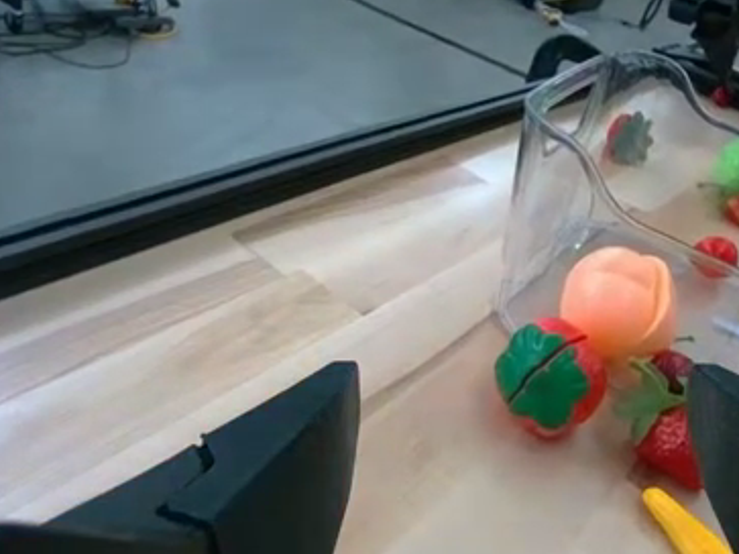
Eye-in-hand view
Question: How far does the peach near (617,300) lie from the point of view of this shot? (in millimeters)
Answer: 266

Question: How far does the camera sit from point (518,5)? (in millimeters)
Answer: 3231

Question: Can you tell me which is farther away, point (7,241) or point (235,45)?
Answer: point (235,45)

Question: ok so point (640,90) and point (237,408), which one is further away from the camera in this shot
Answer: point (640,90)

